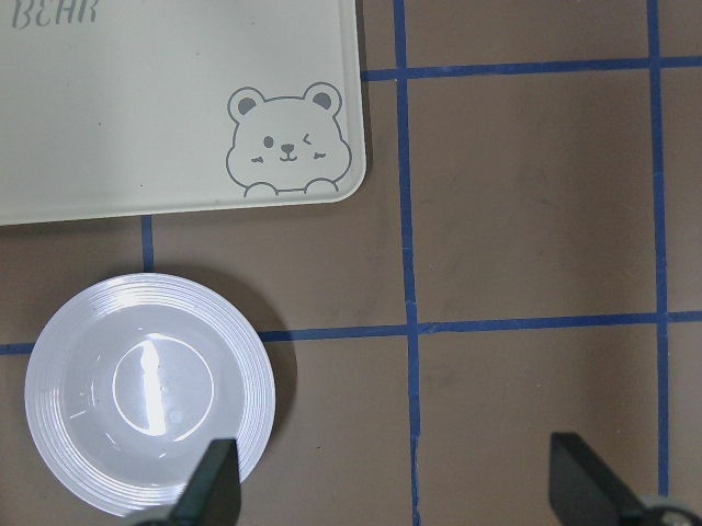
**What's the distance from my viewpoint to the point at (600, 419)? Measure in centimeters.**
Approximately 48.4 cm

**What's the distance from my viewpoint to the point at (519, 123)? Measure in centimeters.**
Approximately 47.3 cm

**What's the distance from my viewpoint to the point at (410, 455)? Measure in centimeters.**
Approximately 48.4 cm

